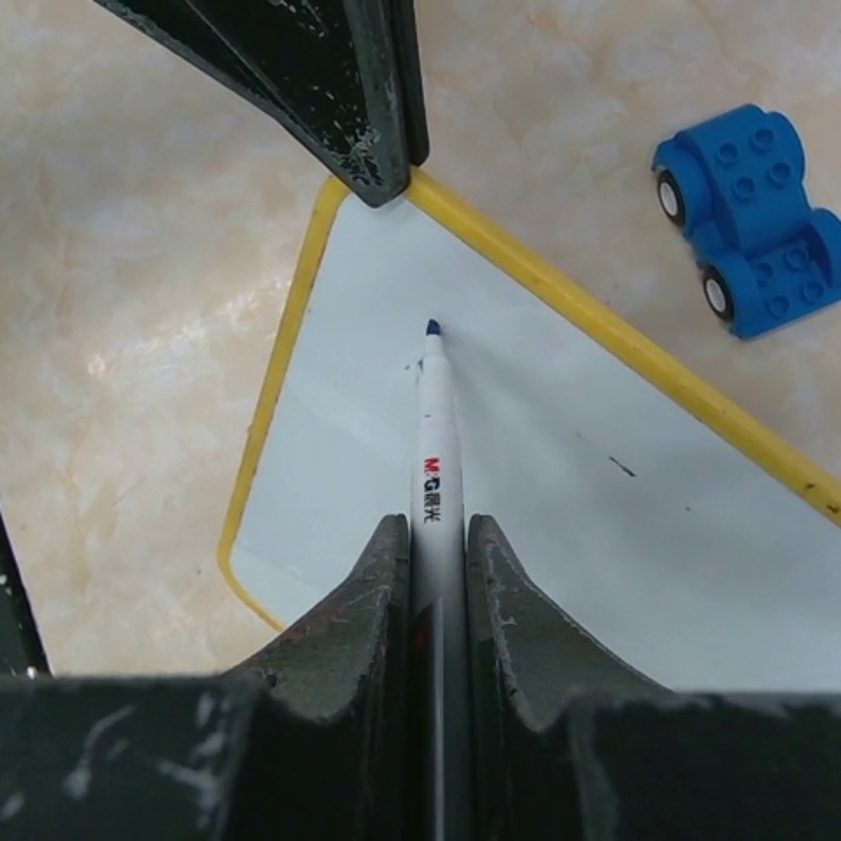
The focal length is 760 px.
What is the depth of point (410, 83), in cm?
15.3
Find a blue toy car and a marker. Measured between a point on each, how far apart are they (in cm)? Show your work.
Blue toy car: pixel (773, 246), depth ≈ 32.2 cm
Marker: pixel (437, 507), depth ≈ 13.8 cm
Difference across the image ≈ 16.4 cm
Depth difference = 32.2 − 13.8 = 18.4 cm
Distance = √(difference across the image² + depth difference²) = √(16.4² + 18.4²) = 24.6 cm
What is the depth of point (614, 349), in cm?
16.0
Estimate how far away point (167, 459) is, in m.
0.34
